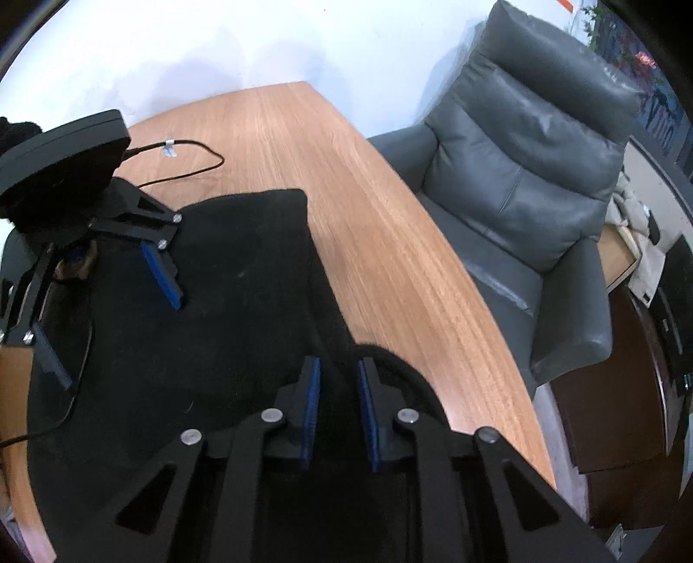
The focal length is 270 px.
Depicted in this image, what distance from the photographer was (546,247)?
23.47 inches

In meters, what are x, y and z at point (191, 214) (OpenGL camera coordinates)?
(-0.125, 0.070, -0.194)

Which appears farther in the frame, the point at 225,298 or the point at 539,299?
the point at 539,299

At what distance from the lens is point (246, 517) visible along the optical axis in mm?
40

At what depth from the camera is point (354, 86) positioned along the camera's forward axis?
57.5 centimetres

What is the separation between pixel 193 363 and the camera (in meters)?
0.158

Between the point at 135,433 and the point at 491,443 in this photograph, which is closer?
the point at 491,443

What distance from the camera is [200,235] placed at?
0.626 ft

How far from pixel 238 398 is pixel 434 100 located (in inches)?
37.95

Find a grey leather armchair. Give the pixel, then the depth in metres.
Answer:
[533,182], 0.551 metres

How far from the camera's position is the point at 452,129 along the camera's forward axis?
0.621 metres

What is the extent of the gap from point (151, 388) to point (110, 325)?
74 mm

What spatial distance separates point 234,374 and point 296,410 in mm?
89

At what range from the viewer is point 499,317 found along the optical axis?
0.587m

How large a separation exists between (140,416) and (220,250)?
0.461ft

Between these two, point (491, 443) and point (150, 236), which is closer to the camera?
point (491, 443)

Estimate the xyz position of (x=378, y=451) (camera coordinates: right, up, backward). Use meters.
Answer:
(0.012, -0.046, -0.069)

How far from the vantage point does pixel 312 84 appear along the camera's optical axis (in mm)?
538
